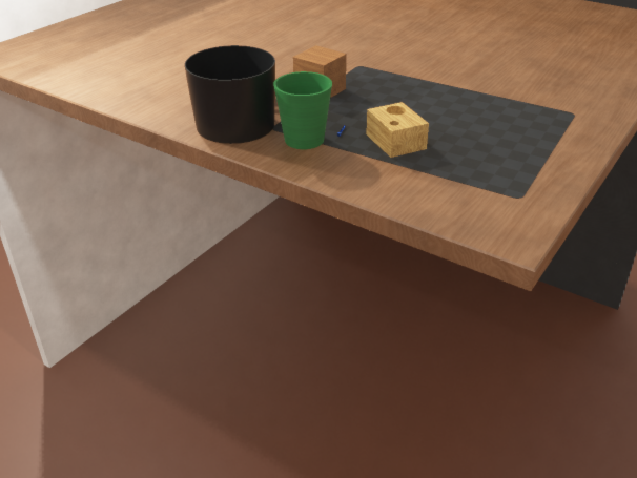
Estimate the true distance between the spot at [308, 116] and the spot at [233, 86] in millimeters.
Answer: 100 millimeters.
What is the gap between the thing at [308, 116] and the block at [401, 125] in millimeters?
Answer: 53 millimeters.
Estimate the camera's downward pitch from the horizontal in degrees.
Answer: 36°.
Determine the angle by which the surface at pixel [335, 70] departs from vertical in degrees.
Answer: 0°.
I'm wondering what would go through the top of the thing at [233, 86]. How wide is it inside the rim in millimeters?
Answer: 115 millimeters.
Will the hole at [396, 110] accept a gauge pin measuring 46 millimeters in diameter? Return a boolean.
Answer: False
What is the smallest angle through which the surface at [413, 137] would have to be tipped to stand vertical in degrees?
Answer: 0°.
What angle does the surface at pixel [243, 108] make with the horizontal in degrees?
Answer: 87°.
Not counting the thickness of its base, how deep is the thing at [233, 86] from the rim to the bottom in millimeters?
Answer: 87 millimeters.
